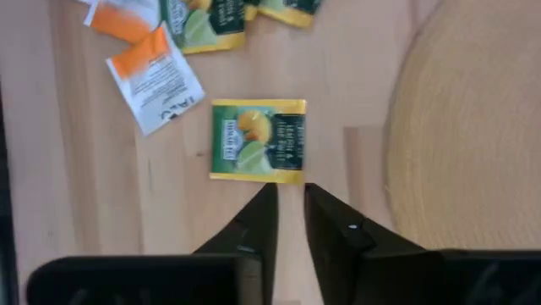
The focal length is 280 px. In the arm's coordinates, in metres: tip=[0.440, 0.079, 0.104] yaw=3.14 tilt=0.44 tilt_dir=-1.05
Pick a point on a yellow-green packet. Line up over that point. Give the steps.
Yellow-green packet: at (258, 125)
Going straight down, the gripper lands at: (315, 177)
Error right in the image ~ -0.044 m
Error up in the image ~ 0.041 m
Image right, in the arm's axes = (cos(yaw), sin(yaw)) = (cos(3.14), sin(3.14)) = (-1.000, 0.002)
Image up, in the arm's axes = (-sin(yaw), cos(yaw)) = (-0.002, -1.000)
Move = error right * image right + error up * image up = -0.044 * (-1.000, 0.002) + 0.041 * (-0.002, -1.000) = (0.044, -0.041) m
Goal = tip + move = (0.440, 0.079) + (0.044, -0.041) = (0.484, 0.038) m
Length of the move = sqrt(0.044**2 + (-0.041)**2) = 0.060 m
Lined up before the move (within 0.02 m)? 0.060 >= 0.02, so no
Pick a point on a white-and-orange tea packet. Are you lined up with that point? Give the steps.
White-and-orange tea packet: at (153, 73)
Going straight down, the gripper lands at: (315, 177)
Error right in the image ~ -0.136 m
Error up in the image ~ 0.088 m
Image right, in the arm's axes = (cos(yaw), sin(yaw)) = (cos(3.14), sin(3.14)) = (-1.000, 0.002)
Image up, in the arm's axes = (-sin(yaw), cos(yaw)) = (-0.002, -1.000)
Move = error right * image right + error up * image up = -0.136 * (-1.000, 0.002) + 0.088 * (-0.002, -1.000) = (0.136, -0.088) m
Goal = tip + move = (0.440, 0.079) + (0.136, -0.088) = (0.576, -0.009) m
Length of the move = sqrt(0.136**2 + (-0.088)**2) = 0.162 m
Lined up (within 0.02 m)? 0.162 >= 0.02, so no
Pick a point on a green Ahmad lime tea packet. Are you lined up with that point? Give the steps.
Green Ahmad lime tea packet: at (293, 12)
Going straight down, the gripper lands at: (315, 177)
Error right in the image ~ -0.015 m
Error up in the image ~ 0.130 m
Image right, in the arm's axes = (cos(yaw), sin(yaw)) = (cos(3.14), sin(3.14)) = (-1.000, 0.002)
Image up, in the arm's axes = (-sin(yaw), cos(yaw)) = (-0.002, -1.000)
Move = error right * image right + error up * image up = -0.015 * (-1.000, 0.002) + 0.130 * (-0.002, -1.000) = (0.015, -0.130) m
Goal = tip + move = (0.440, 0.079) + (0.015, -0.130) = (0.455, -0.051) m
Length of the move = sqrt(0.015**2 + (-0.130)**2) = 0.131 m
Lined up (within 0.02 m)? 0.131 >= 0.02, so no
